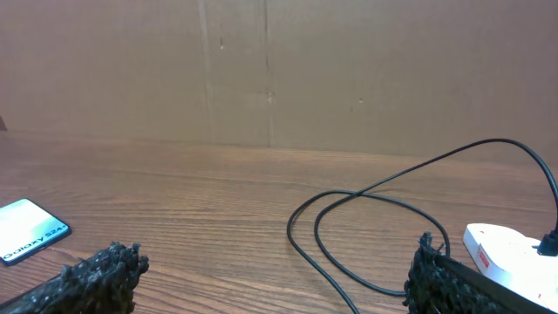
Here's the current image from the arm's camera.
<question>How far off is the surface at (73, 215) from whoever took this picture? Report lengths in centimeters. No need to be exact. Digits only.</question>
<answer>44</answer>
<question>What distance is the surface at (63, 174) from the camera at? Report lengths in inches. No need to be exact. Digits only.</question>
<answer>22</answer>
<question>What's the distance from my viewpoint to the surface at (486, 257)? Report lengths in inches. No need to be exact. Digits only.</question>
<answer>11</answer>
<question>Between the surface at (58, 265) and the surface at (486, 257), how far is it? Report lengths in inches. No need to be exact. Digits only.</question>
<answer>19</answer>
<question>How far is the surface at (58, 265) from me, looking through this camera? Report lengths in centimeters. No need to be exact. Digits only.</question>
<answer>35</answer>
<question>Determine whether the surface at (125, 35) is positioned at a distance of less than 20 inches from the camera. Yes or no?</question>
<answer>no</answer>
